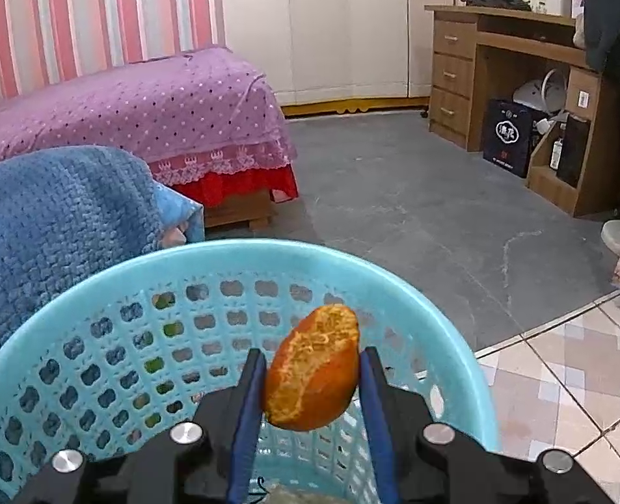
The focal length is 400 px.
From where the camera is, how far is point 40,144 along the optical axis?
894mm

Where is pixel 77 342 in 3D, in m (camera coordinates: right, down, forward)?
(-0.145, 0.056, 0.215)

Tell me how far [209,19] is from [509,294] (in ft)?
8.839

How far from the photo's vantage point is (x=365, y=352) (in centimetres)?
11.7

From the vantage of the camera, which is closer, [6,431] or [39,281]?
[6,431]

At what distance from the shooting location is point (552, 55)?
1166mm

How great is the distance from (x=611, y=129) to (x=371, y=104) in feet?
5.546

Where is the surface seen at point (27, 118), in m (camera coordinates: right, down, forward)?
(-0.900, -0.428, 0.995)

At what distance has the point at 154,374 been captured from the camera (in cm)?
26.5

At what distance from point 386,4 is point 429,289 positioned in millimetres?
2097

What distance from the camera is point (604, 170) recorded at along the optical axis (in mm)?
1201

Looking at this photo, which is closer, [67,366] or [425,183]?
[67,366]

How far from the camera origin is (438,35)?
184.5 centimetres

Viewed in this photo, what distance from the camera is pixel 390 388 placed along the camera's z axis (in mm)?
97

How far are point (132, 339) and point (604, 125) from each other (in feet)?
5.026

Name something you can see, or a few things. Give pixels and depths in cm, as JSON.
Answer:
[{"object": "orange peel", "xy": [311, 367], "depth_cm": 11.0}, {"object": "blue basket", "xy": [49, 321], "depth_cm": 19.8}]

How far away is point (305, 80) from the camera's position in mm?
2366

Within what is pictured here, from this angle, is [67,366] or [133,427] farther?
[133,427]
